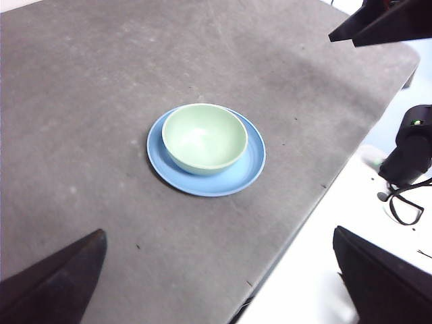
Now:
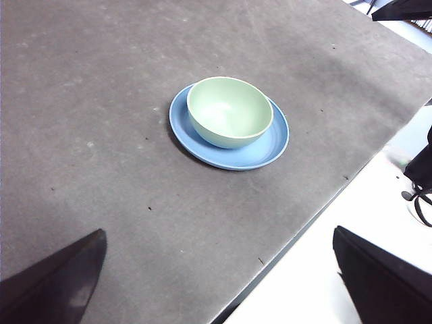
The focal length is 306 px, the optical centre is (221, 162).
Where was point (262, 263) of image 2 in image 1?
[251, 285]
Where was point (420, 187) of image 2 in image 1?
[394, 187]
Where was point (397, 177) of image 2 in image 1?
[372, 179]
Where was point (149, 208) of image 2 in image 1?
[137, 246]
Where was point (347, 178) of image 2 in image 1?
[325, 186]
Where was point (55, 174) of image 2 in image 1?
[43, 226]
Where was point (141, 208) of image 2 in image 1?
[130, 248]
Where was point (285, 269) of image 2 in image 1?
[273, 288]
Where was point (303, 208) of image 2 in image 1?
[285, 224]
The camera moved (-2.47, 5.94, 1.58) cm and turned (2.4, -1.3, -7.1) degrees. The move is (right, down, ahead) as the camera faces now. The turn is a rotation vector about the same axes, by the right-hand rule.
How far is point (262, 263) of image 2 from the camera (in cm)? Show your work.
In image 1: (251, 285)
Lens distortion: small
Without the rotation = (251, 285) rotated by (-2.4, 1.3, 7.1) degrees = (242, 304)
Shift in y = 304 - 263 = 41 px
Pixels from centre = 304 - 162 = 142 px
Depth = (focal length · move down - pixels from centre · move ahead) / shift = (306 · 5.94 - 142 · 1.58) / 41 = (1817.64 - 224.36) / 41 = 1593.28 / 41 = 38.9 cm
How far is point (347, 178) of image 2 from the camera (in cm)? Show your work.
In image 1: (325, 186)
Lens distortion: small
Without the rotation = (325, 186) rotated by (-2.4, 1.3, 7.1) degrees = (329, 212)
Shift in y = 212 - 178 = 34 px
Pixels from centre = 212 - 162 = 50 px
Depth = (focal length · move down - pixels from centre · move ahead) / shift = (306 · 5.94 - 50 · 1.58) / 34 = (1817.64 - 79) / 34 = 1738.64 / 34 = 51.1 cm
